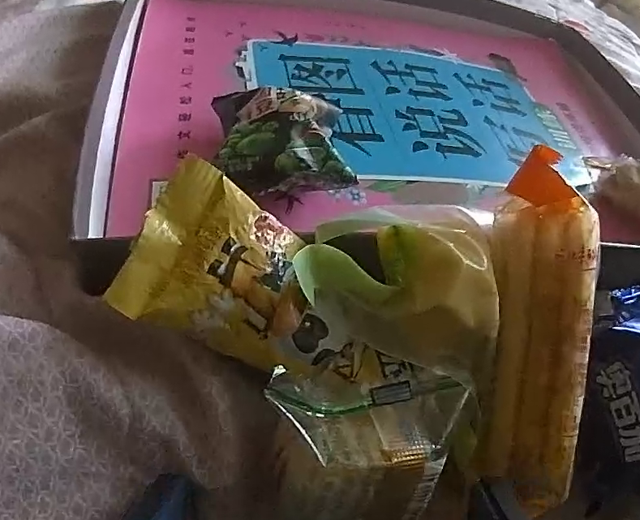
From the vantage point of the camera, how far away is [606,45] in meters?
0.449

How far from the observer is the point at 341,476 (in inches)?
3.73

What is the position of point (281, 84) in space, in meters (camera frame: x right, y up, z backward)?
(-0.019, 0.085, -0.232)

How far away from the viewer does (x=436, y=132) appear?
228 mm

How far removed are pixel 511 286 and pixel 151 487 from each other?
9.6cm

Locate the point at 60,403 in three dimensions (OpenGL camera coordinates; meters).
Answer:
(-0.061, -0.031, -0.102)

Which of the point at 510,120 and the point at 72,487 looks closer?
the point at 72,487

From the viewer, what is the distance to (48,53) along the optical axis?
20.2 centimetres

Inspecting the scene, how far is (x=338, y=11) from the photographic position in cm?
29.7

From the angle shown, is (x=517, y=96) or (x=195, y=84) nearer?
(x=195, y=84)

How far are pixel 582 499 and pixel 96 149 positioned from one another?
197mm

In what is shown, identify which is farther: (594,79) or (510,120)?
(594,79)

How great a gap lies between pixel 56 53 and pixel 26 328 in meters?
0.163

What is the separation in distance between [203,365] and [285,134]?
8.4 centimetres

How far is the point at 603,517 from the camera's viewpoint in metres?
0.126

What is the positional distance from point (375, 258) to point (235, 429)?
0.168 ft

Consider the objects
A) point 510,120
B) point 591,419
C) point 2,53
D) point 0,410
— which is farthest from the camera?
point 510,120

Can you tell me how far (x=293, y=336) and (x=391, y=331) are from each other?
22 mm

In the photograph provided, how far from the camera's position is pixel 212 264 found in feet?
0.363

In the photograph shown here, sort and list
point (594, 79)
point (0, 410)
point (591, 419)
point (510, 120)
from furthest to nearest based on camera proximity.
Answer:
1. point (594, 79)
2. point (510, 120)
3. point (591, 419)
4. point (0, 410)

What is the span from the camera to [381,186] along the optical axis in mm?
197

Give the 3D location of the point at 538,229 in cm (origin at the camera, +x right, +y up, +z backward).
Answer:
(5.4, 0.9, -11.6)

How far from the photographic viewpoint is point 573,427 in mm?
112
